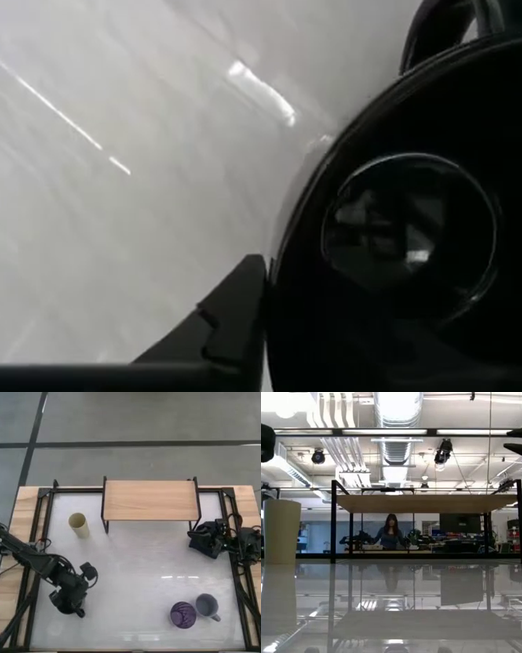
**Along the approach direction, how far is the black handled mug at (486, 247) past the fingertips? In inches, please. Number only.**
1.4

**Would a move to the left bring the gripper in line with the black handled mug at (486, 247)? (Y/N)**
N

